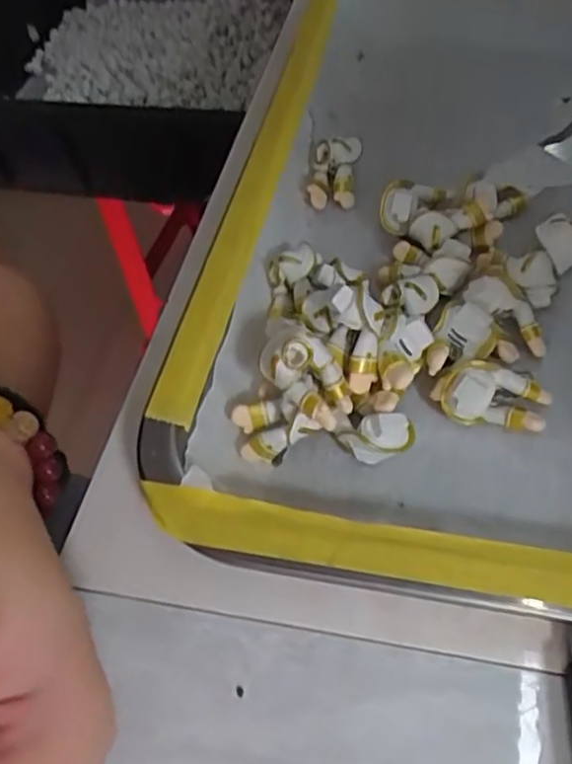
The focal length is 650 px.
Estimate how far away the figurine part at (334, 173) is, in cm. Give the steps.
Edge pixels: (331, 138), (321, 210)
True size: about 2.9 cm
Size in the image = sqrt((331 - 321)^2 + (210 - 138)^2) = 73 px
Distance from the camera = focal length * true size / size in the image = 650 * 2.9 / 73 = 25.8 cm
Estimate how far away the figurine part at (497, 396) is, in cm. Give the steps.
Edge pixels: (432, 389), (551, 401)
True size: about 3.6 cm
Size in the image = sqrt((551 - 432)^2 + (401 - 389)^2) = 120 px
Distance from the camera = focal length * true size / size in the image = 650 * 3.6 / 120 = 19.5 cm
